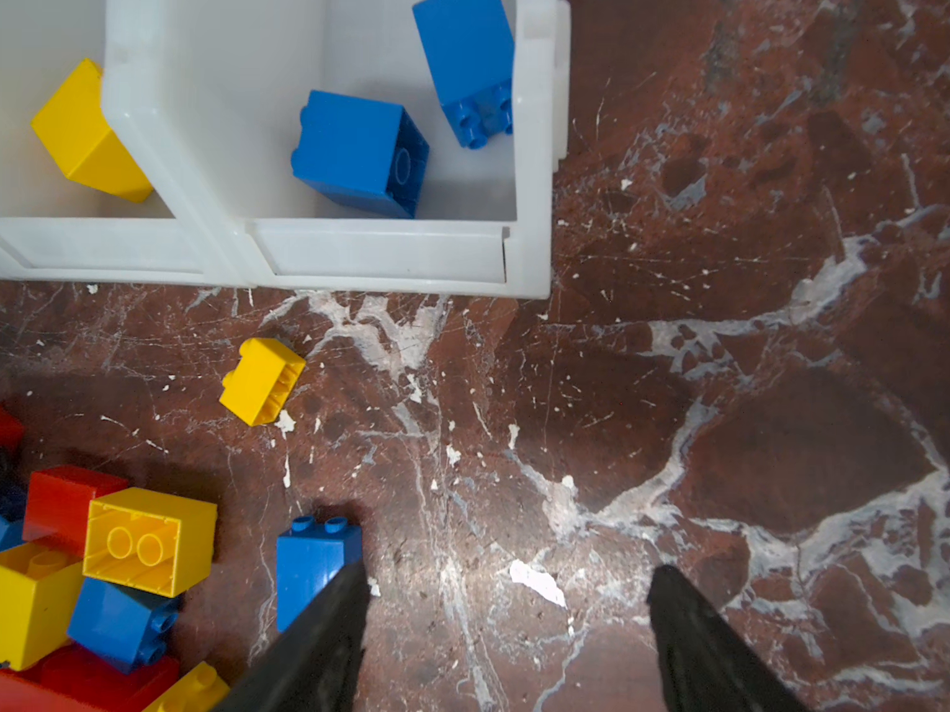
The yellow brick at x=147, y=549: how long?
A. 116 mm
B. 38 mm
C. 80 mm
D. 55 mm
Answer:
D. 55 mm
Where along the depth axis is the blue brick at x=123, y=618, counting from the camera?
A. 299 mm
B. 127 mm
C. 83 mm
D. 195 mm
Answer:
D. 195 mm
